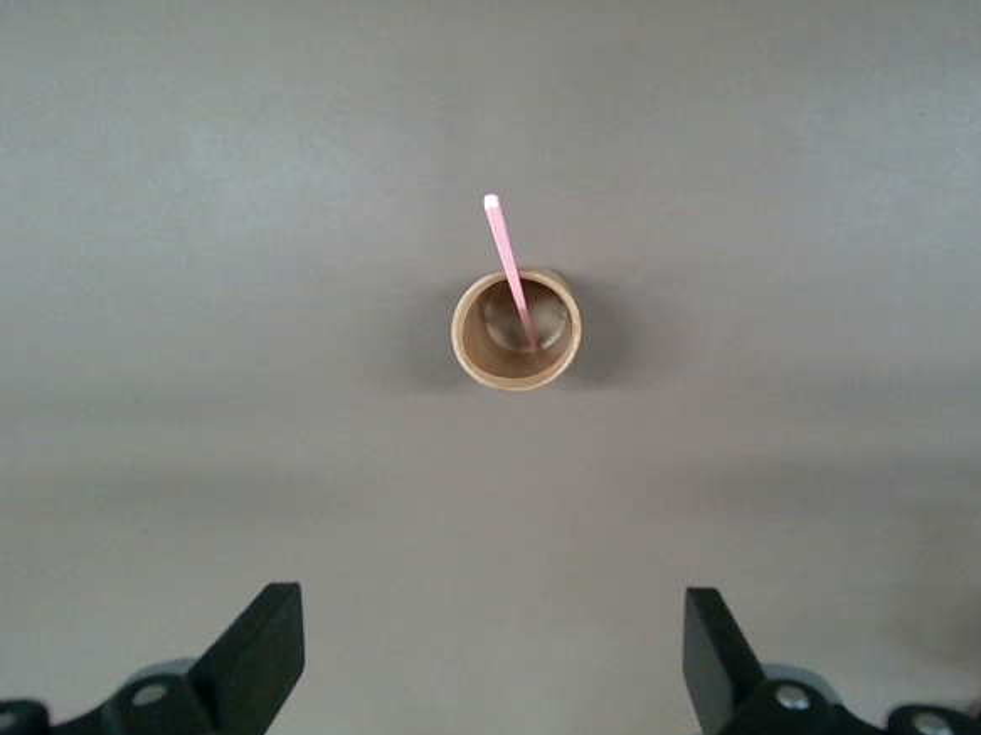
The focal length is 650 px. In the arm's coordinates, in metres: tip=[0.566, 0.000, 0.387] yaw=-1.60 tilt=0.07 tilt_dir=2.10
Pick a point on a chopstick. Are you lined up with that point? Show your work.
Chopstick: at (514, 276)
Spot straight below the gripper: (552, 366)
Gap right in the image ≈ -0.017 m
Gap up in the image ≈ 0.078 m
Image right, in the arm's axes = (cos(yaw), sin(yaw)) = (cos(-1.60), sin(-1.60)) = (-0.029, -1.000)
Image up, in the arm's axes = (-sin(yaw), cos(yaw)) = (1.000, -0.029)
Move = gap right × image right + gap up × image up = -0.017 × (-0.029, -1.000) + 0.078 × (1.000, -0.029) = (0.078, 0.015) m
Target = tip + move = (0.566, 0.000) + (0.078, 0.015) = (0.644, 0.015) m
Length of the move = √(0.078² + 0.015²) = 0.079 m
Lined up (within 0.02 m)? 0.079 ≥ 0.02, so no
